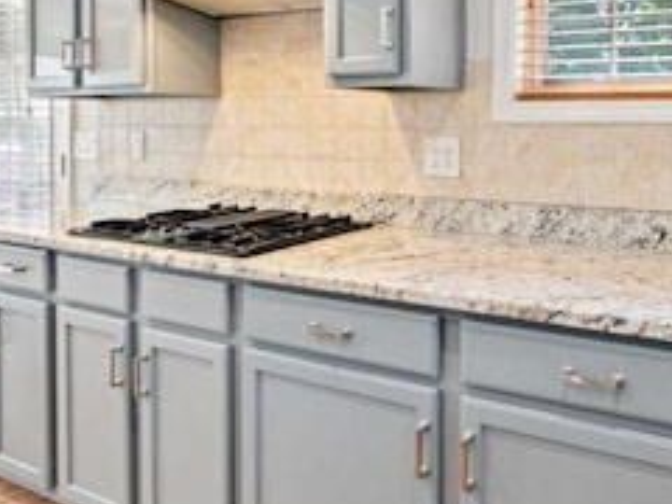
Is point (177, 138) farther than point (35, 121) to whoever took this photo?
No

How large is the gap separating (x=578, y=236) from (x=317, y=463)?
35.1 inches

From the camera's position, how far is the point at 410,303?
5.20 ft

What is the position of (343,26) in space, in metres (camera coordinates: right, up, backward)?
(0.03, 0.68, -2.10)

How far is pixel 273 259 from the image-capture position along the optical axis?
1925 mm

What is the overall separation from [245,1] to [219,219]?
0.78 m

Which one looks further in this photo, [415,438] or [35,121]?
[35,121]

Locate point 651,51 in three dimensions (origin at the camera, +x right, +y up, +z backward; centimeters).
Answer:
(88, 56, -181)

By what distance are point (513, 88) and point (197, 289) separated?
105 centimetres

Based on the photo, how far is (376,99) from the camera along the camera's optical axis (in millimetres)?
2421

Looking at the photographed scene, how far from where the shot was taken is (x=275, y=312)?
74.0 inches

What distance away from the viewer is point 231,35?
2.84 m

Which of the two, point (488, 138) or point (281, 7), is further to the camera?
point (281, 7)

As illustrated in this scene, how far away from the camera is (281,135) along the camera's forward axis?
2.74 m

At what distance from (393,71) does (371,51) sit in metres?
0.10

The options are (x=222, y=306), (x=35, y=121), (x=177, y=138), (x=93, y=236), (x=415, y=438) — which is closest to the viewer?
(x=415, y=438)

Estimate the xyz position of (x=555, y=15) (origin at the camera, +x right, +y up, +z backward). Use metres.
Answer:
(0.65, 0.71, -1.98)

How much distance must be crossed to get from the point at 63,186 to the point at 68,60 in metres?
0.93

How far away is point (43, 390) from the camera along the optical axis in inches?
103

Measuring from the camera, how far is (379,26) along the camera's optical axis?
2.00m

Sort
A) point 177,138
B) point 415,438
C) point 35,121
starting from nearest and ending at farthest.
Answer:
point 415,438 < point 177,138 < point 35,121

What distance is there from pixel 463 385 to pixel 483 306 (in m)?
0.20

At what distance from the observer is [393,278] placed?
64.7 inches
